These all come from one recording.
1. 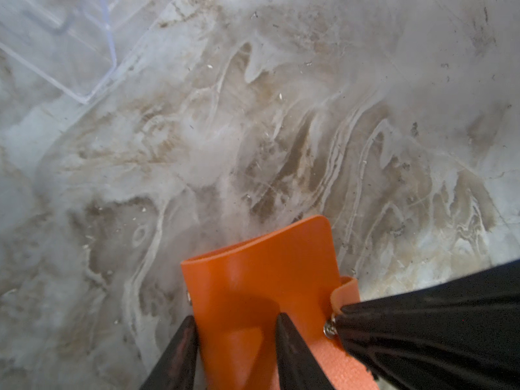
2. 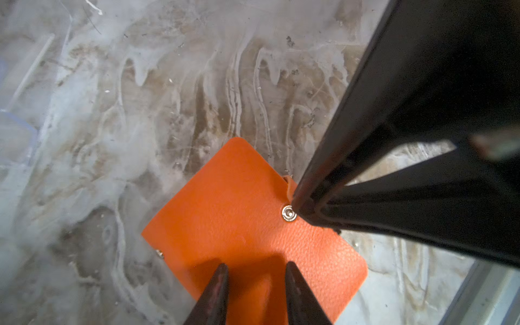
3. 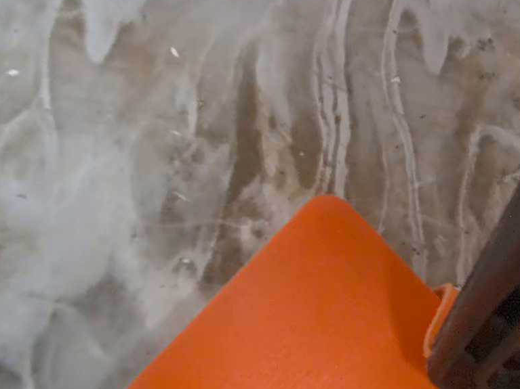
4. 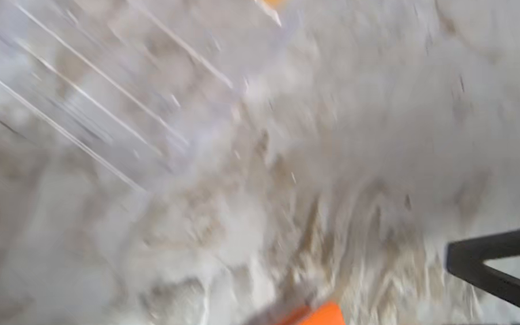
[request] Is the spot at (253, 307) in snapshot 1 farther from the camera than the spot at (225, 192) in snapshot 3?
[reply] No.
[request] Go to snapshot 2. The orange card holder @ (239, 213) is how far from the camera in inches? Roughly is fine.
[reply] 4
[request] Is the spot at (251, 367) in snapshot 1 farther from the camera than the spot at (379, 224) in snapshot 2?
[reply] Yes.
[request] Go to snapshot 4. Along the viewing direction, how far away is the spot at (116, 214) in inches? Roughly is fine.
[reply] 7
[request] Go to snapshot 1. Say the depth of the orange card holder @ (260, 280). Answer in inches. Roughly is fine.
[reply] 4
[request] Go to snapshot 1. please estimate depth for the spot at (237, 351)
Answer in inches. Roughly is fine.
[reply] 3
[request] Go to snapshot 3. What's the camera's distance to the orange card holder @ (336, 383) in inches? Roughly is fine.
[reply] 4
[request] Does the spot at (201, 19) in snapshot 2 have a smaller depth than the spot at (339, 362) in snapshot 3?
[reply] No.
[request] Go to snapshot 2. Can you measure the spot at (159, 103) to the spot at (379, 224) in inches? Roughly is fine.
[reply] 5
